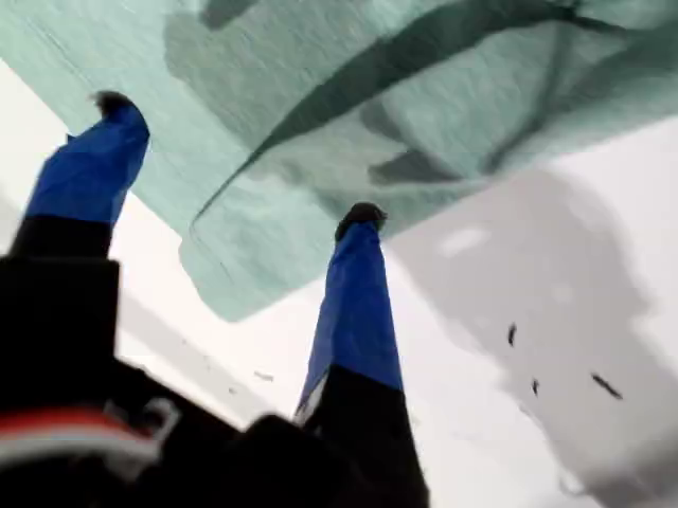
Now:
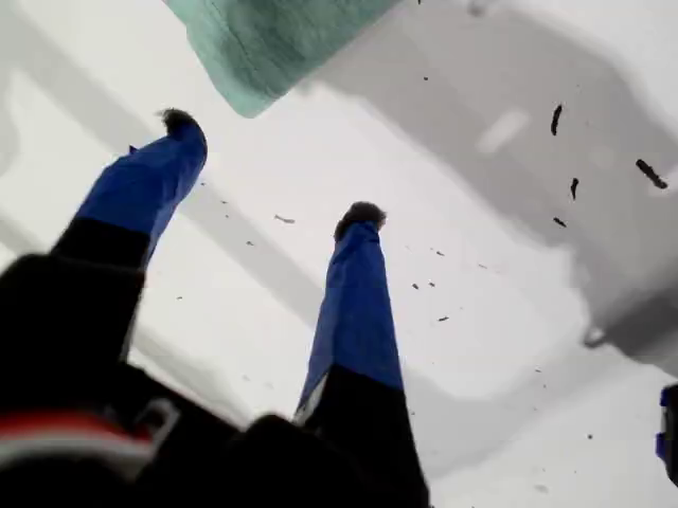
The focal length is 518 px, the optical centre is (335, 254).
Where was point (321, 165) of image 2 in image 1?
[296, 339]
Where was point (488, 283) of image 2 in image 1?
[463, 446]
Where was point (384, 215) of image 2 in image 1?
hidden
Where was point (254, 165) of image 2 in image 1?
[233, 333]
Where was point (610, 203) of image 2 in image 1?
[570, 400]
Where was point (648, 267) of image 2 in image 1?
[612, 452]
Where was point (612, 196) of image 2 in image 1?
[571, 394]
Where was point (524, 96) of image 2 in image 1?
[479, 311]
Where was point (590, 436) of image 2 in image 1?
out of view
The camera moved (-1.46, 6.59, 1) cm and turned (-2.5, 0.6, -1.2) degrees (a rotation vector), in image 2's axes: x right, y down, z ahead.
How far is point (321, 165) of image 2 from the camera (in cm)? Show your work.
Same point in image 1: (296, 339)
Lens distortion: small
With the camera's turn undone = (296, 339) rotated by (2.5, -0.6, 1.2) degrees = (289, 315)
Shift in y = 315 − 165 = 150 px
Pixels from centre = 315 − 254 = 61 px
Depth = (focal length × move down − pixels from centre × move ahead) / shift = (518 × 6.59 − 61 × 1) / 150 = (3413.62 − 61) / 150 = 3352.62 / 150 = 22.4 cm
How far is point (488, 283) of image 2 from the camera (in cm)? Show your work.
Same point in image 1: (463, 446)
Lens distortion: small
With the camera's turn undone = (463, 446) rotated by (2.5, -0.6, 1.2) degrees = (452, 423)
Shift in y = 423 − 283 = 140 px
Pixels from centre = 423 − 254 = 169 px
Depth = (focal length × move down − pixels from centre × move ahead) / shift = (518 × 6.59 − 169 × 1) / 140 = (3413.62 − 169) / 140 = 3244.62 / 140 = 23.2 cm
